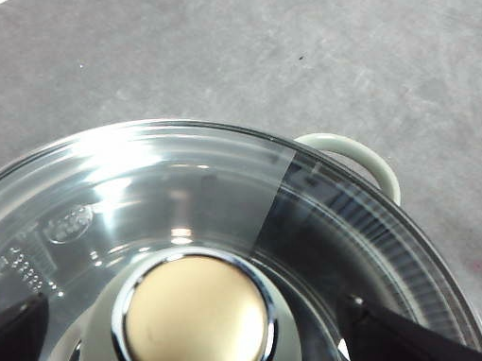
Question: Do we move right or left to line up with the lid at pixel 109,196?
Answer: left

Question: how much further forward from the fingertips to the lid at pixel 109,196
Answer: 8.9 cm

